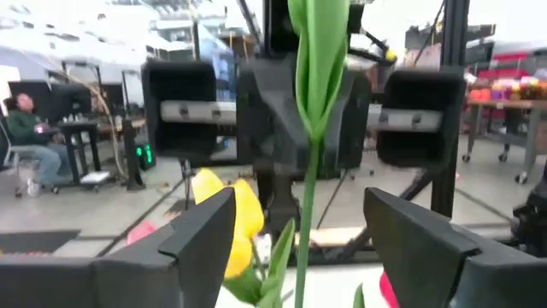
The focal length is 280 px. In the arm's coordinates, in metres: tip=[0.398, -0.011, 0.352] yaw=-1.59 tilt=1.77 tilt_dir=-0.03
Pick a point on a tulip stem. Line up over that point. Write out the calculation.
Tulip stem: at (310, 178)
Spot straight below the gripper: (301, 205)
Error right in the picture: about 0.004 m
Error up in the picture: about 0.007 m
Picture right, in the arm's axes = (cos(yaw), sin(yaw)) = (cos(-1.59), sin(-1.59)) = (-0.019, -1.000)
Picture up, in the arm's axes = (-sin(yaw), cos(yaw)) = (1.000, -0.019)
Move = error right * picture right + error up * picture up = 0.004 * (-0.019, -1.000) + 0.007 * (1.000, -0.019) = (0.007, -0.004) m
Goal = tip + move = (0.398, -0.011) + (0.007, -0.004) = (0.405, -0.015) m
Distance to move = sqrt(0.007^2 + (-0.004)^2) = 0.008 m
Lined up to begin with (within 0.02 m)? 0.008 < 0.02, so yes
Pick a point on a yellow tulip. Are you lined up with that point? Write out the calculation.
Yellow tulip: at (240, 257)
Spot straight below the gripper: (301, 205)
Error right in the picture: about -0.042 m
Error up in the picture: about 0.084 m (measured in the arm's xy plane; from this camera angle, the point appears below the landing spot)
Picture right, in the arm's axes = (cos(yaw), sin(yaw)) = (cos(-1.59), sin(-1.59)) = (-0.019, -1.000)
Picture up, in the arm's axes = (-sin(yaw), cos(yaw)) = (1.000, -0.019)
Move = error right * picture right + error up * picture up = -0.042 * (-0.019, -1.000) + 0.084 * (1.000, -0.019) = (0.085, 0.040) m
Goal = tip + move = (0.398, -0.011) + (0.085, 0.040) = (0.483, 0.029) m
Distance to move = sqrt(0.085^2 + 0.040^2) = 0.094 m
Lined up (within 0.02 m)? 0.094 >= 0.02, so no
